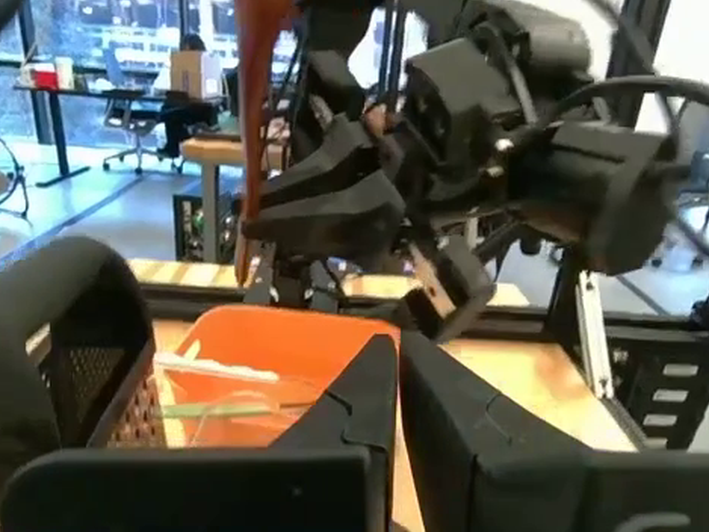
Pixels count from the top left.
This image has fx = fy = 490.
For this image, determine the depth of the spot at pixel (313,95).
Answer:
309 mm.
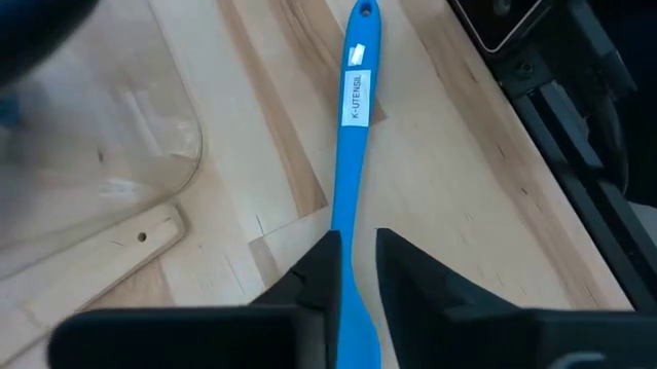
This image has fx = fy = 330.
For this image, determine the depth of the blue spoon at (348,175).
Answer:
147 mm.
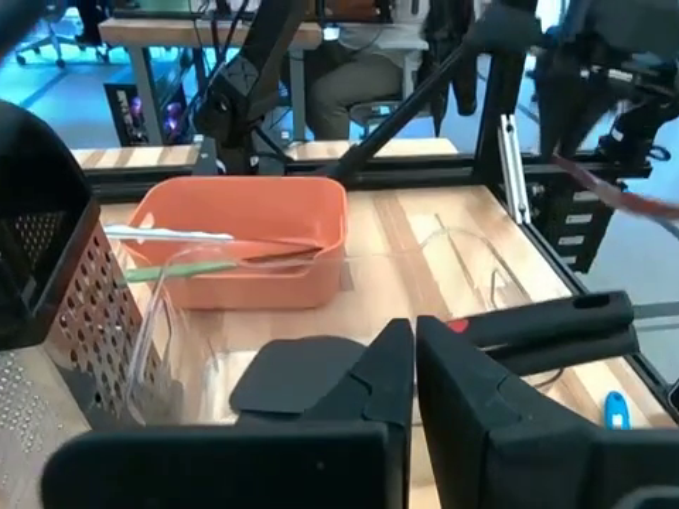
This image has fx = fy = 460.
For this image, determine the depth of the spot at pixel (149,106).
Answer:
1865 mm.
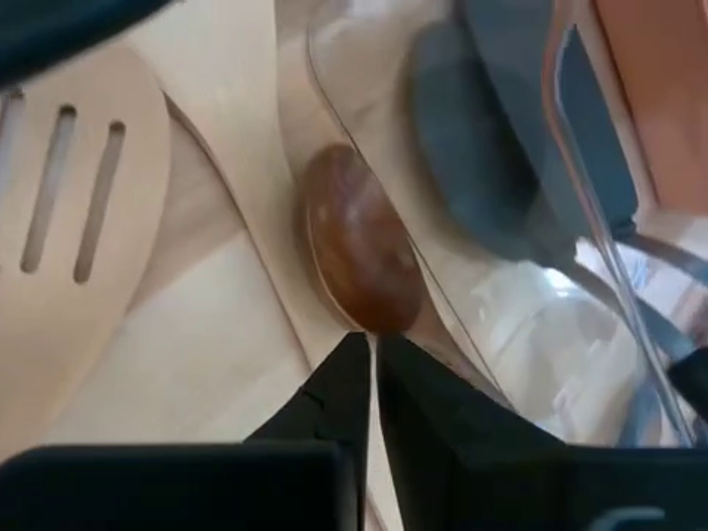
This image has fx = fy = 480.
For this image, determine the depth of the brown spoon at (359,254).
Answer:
147 mm.
